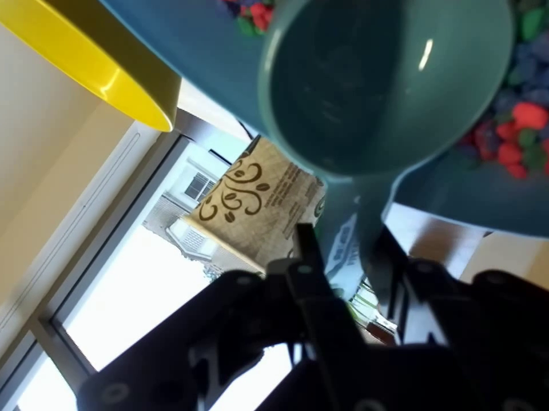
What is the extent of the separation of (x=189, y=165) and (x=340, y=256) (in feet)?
5.800

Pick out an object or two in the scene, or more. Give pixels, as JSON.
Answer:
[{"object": "ladle", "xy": [386, 85]}]

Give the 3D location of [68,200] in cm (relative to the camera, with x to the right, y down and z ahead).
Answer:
(-75.2, -2.0, 151.2)

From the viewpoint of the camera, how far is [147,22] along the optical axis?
0.152m

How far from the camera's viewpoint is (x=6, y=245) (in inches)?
59.38

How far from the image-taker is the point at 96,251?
1575 mm

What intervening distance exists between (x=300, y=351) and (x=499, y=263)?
18.8cm

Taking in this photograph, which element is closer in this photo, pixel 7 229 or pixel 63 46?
pixel 63 46

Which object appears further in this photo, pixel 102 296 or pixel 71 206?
pixel 102 296

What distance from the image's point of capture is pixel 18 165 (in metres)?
1.517

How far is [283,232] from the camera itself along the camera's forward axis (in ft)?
0.873

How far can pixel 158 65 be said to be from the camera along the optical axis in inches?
9.70

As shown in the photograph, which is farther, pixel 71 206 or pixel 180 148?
pixel 180 148

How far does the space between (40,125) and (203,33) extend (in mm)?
1636

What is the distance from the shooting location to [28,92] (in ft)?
4.806

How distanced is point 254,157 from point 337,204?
146 mm

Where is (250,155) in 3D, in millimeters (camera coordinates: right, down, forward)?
(-16, -34, 282)

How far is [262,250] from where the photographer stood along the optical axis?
10.20 inches
